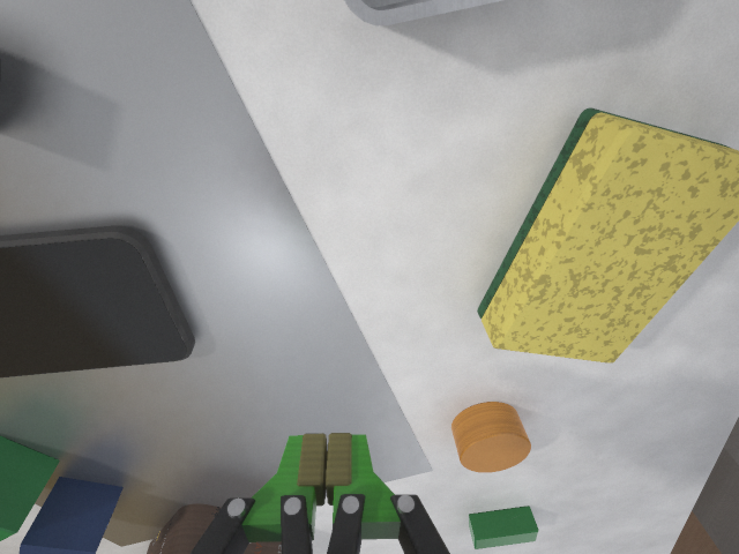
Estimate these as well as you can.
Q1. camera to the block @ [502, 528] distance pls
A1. Its depth is about 12.6 in.

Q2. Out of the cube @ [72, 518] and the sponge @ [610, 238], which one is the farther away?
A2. I'd go with the cube.

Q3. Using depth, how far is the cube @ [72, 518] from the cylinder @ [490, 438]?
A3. Approximately 10.4 in.

